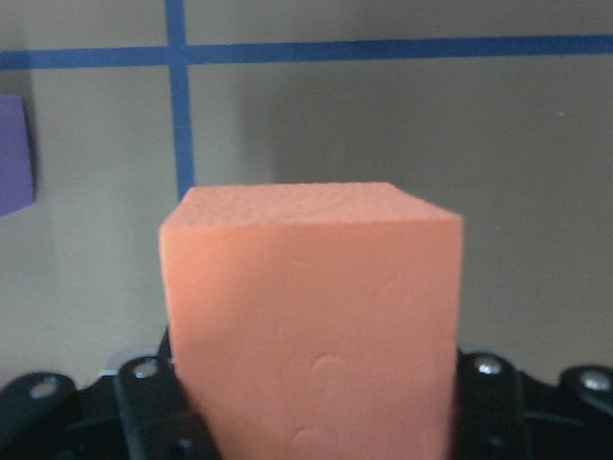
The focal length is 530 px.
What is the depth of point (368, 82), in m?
0.272
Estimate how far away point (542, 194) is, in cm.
27.8
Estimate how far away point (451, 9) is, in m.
0.264
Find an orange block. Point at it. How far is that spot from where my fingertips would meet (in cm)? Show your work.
Where the fingertips would meet: at (300, 316), depth ≈ 15.9 cm
Orange block: at (312, 294), depth ≈ 10.2 cm
Ahead = object depth - fingertip depth = 10.2 - 15.9 = -5.7 cm
Right of the fingertips ≈ -0.2 cm
Down from the fingertips ≈ -1.8 cm
Straight-line distance = √(ahead² + right² + down²) = √((-5.7)² + (-0.2)² + (-1.8)²) = 6.0 cm
